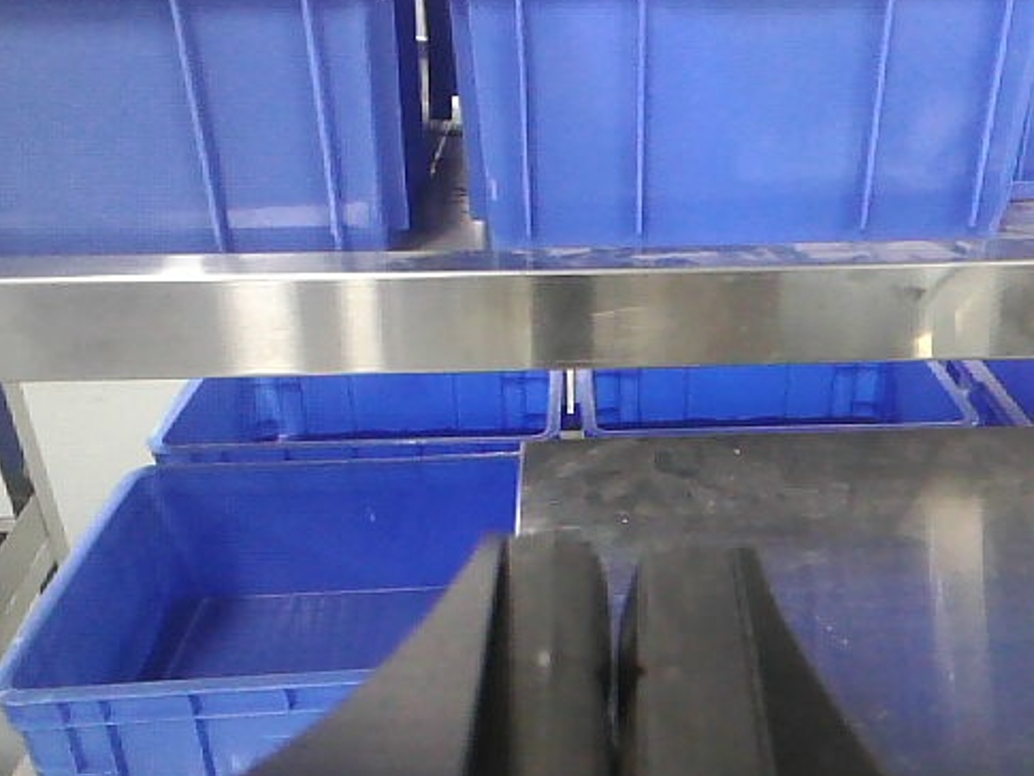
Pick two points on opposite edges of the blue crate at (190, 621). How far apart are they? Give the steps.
Actual size ≈ 42.1 cm
Opposite edges: (25, 739), (418, 460)
Apparent size = √((418 - 25)² + (739 - 460)²) = 482 px
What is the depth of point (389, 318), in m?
0.57
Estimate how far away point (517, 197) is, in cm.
61.4
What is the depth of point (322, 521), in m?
1.10
